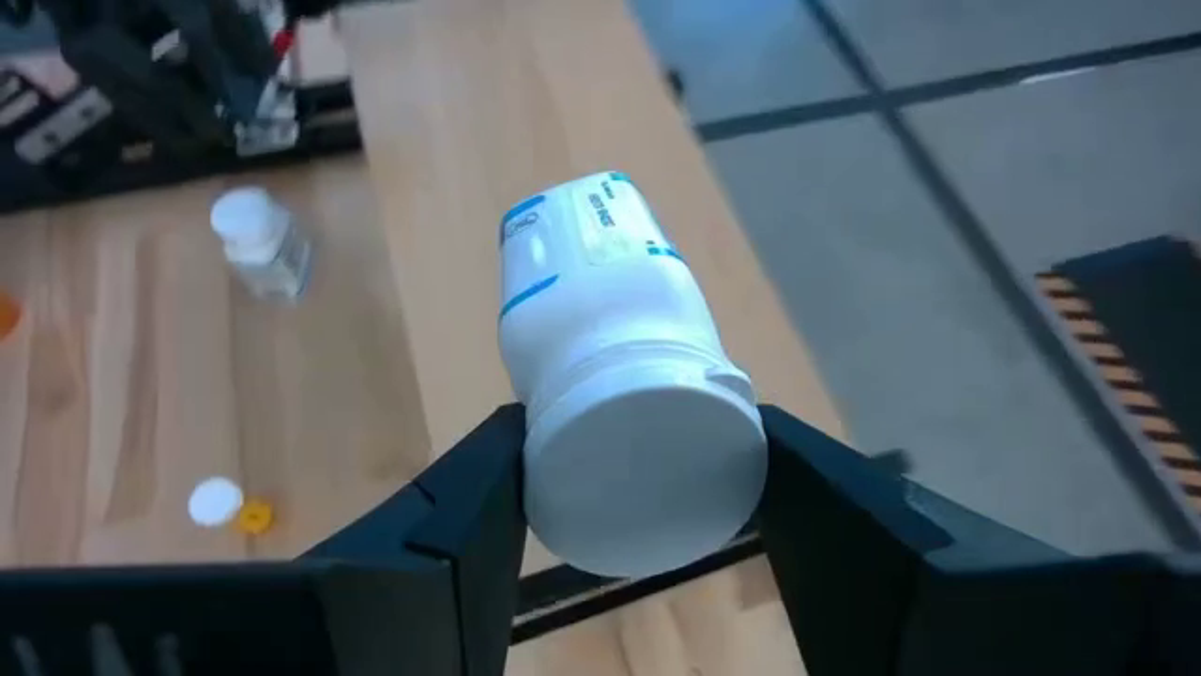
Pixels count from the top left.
To fit around the white medicine bottle, the fingers should spread 3.8 cm.
